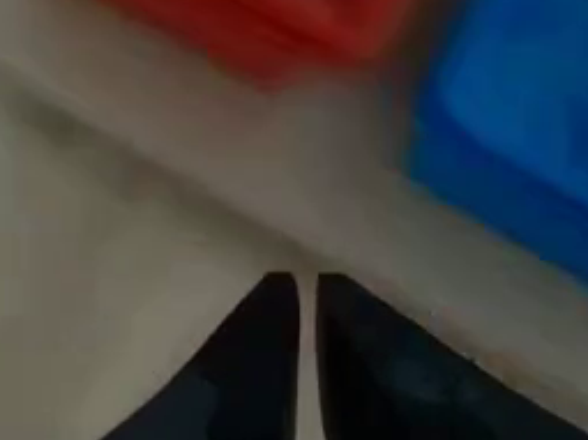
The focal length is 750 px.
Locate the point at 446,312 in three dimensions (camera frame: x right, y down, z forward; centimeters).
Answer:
(4.3, 2.6, 21.8)

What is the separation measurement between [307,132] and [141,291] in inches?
2.96

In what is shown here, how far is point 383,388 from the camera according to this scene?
2.92 inches

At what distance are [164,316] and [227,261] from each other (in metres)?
0.027

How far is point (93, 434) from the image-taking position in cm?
22.9

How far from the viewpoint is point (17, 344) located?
0.230 m

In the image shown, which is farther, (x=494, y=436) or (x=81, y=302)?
(x=81, y=302)

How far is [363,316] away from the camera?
9.0 cm

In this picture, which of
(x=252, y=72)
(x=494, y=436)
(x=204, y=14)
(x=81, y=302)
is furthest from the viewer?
(x=81, y=302)

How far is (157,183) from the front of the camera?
25.1cm

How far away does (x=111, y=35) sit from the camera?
0.715 feet

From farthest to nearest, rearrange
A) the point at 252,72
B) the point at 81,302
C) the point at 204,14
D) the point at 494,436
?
the point at 81,302 → the point at 252,72 → the point at 204,14 → the point at 494,436

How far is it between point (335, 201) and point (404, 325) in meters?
0.133

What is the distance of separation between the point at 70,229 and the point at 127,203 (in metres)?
0.021

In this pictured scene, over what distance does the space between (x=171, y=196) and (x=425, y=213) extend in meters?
0.085

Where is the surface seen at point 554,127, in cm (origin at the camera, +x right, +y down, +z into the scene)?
(7.8, -2.8, 23.0)

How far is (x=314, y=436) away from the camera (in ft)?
0.794

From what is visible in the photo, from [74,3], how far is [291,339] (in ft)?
0.551

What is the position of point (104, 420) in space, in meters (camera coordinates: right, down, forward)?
(-0.059, 0.062, 0.231)

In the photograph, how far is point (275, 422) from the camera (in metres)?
0.065

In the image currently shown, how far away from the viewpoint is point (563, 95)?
0.233 metres

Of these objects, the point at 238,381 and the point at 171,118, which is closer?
the point at 238,381

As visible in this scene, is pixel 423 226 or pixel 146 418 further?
pixel 423 226
